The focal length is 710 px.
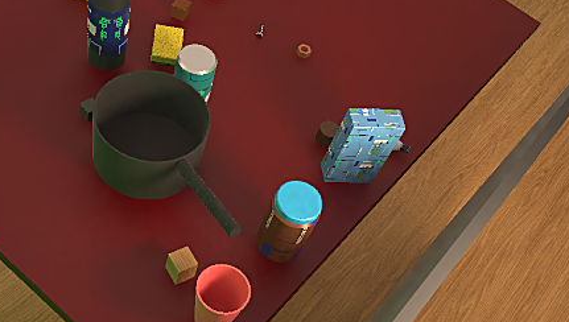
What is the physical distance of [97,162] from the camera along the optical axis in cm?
121.8

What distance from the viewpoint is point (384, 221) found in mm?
2490

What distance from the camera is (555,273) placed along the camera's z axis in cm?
253.9

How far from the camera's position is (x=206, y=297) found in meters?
1.13

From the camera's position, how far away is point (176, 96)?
128.9 cm

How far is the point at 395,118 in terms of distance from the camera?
125.1cm

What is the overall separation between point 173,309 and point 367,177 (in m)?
0.46

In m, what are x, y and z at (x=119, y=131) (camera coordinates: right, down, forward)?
(-0.303, -0.055, 1.293)

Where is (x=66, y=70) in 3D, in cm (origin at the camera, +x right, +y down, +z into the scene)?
(-41.8, -17.4, 135.1)

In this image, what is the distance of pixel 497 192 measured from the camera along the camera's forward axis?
111.3 cm

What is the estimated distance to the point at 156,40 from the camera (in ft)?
4.66

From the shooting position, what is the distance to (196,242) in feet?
3.95

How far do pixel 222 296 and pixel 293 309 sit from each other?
111.1 cm

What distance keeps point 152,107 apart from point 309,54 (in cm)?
38.4

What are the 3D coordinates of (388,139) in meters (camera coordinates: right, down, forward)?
(0.180, -0.037, 1.262)
